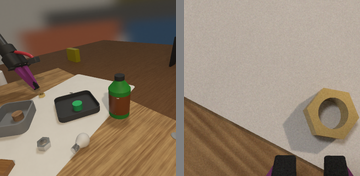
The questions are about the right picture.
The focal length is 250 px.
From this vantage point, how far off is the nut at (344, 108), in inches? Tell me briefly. The depth of the nut at (344, 108) is 5.4 in.
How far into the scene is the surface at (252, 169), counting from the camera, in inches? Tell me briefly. Measured from the camera, the surface at (252, 169) is 5.5 in away.
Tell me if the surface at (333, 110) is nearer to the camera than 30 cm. Yes.
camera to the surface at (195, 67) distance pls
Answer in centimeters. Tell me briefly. The surface at (195, 67) lies at roughly 14.7 cm from the camera.
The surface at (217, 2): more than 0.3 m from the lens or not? No.
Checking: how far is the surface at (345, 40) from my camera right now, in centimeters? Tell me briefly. The range from the camera to the surface at (345, 40) is 15.4 cm.
